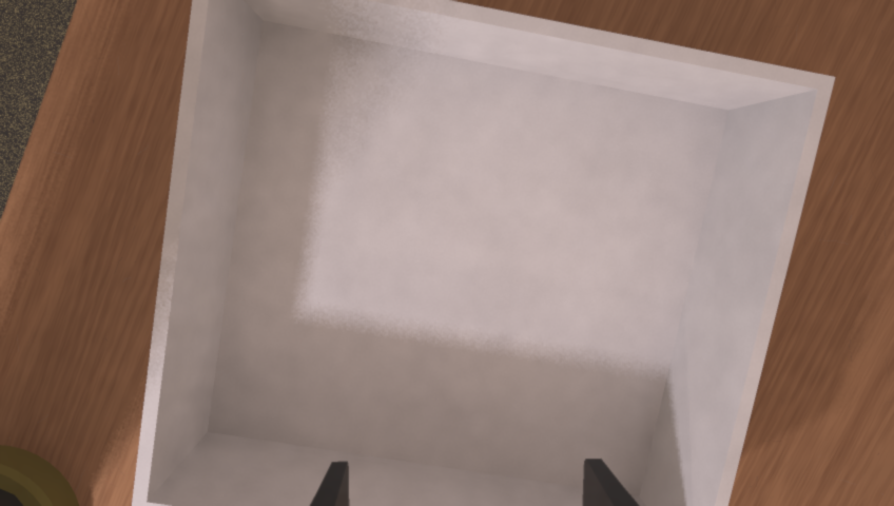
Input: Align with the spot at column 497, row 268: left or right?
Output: right
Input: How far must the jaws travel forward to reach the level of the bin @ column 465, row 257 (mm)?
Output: 179
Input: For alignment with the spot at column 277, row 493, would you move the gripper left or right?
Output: left
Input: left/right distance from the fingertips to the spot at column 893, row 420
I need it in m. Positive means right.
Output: +0.27
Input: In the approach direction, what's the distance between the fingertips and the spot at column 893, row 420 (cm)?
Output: 18
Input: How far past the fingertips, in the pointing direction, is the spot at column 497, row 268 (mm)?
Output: 179
